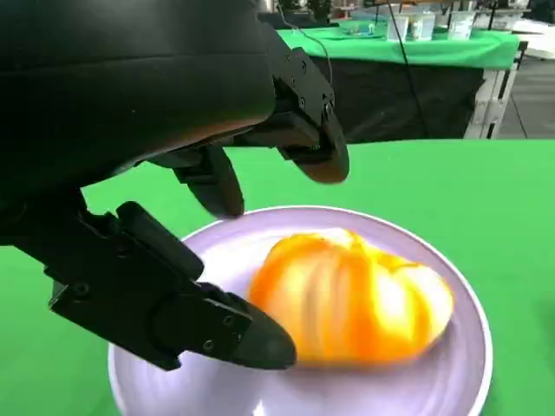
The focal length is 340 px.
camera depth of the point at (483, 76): 82.0 centimetres.
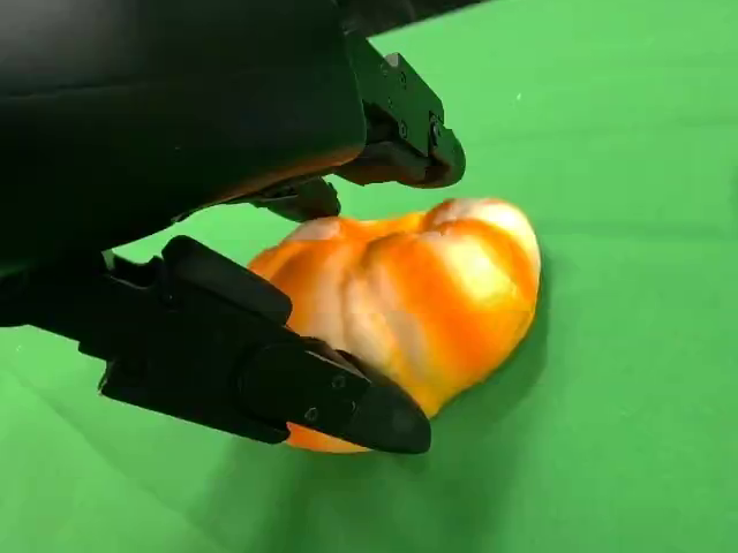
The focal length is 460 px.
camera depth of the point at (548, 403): 12.1 centimetres.
